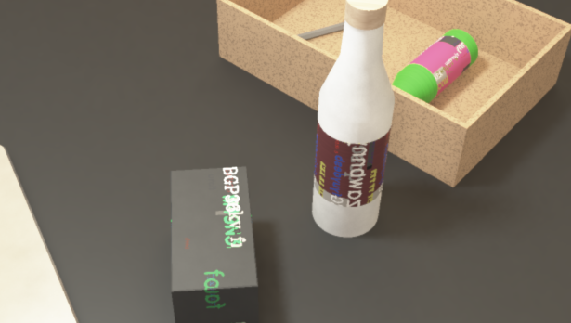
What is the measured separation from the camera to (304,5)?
39.63 inches

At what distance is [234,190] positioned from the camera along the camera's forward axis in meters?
0.703

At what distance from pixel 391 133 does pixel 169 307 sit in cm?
27.3

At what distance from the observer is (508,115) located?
836 millimetres

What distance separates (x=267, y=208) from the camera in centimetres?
78.5

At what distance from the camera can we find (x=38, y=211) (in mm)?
777

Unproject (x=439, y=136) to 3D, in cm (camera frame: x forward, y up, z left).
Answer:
(78.3, 2.2, -14.0)

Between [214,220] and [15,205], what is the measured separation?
0.204 metres

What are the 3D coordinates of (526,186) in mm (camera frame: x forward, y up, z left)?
(811, -23, -226)

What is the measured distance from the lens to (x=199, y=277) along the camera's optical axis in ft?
2.099

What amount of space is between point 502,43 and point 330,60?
21.7 cm

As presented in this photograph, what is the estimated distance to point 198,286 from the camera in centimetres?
63.4

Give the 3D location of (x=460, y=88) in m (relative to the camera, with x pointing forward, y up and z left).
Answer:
(0.905, 0.076, -0.184)

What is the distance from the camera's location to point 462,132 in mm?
760

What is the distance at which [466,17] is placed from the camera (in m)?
0.940
